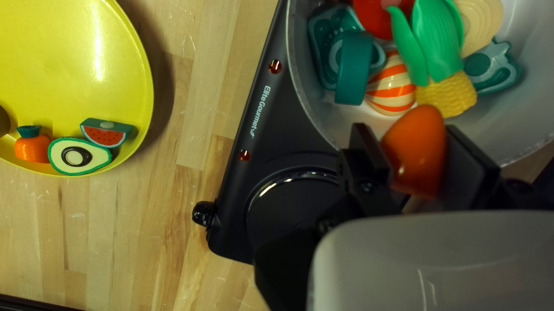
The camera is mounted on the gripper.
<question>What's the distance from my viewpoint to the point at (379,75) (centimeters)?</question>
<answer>About 23.4 centimeters</answer>
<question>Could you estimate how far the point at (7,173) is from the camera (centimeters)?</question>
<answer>About 40.8 centimeters</answer>
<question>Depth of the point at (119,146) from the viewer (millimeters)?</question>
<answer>About 380 millimeters</answer>
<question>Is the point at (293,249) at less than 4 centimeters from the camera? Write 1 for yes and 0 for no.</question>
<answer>0</answer>
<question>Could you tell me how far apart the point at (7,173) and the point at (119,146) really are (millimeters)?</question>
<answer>About 168 millimeters</answer>
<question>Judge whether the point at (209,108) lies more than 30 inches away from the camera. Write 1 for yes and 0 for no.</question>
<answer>0</answer>
